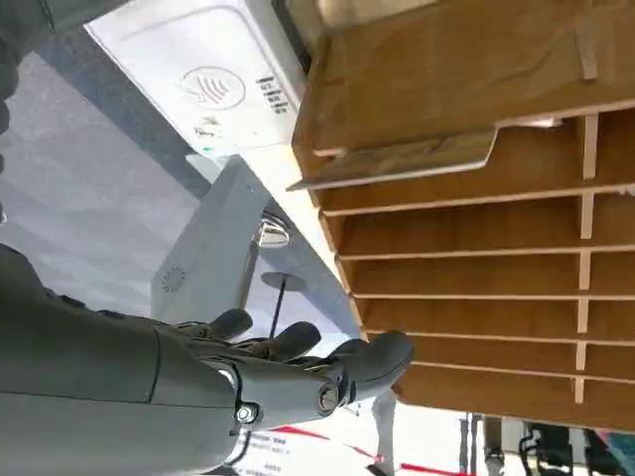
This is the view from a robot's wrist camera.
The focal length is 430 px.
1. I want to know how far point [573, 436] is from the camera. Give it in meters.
1.80
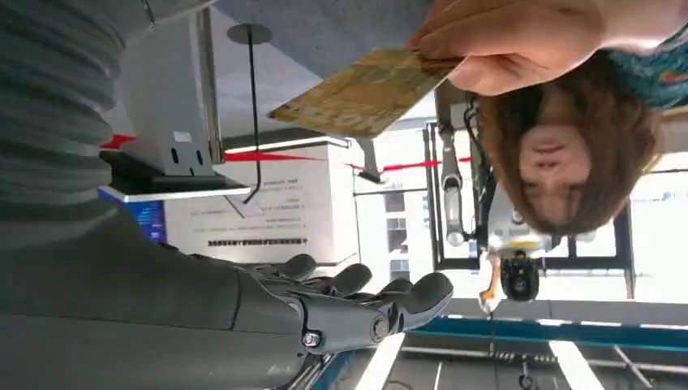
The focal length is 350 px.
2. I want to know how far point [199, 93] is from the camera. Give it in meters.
1.14
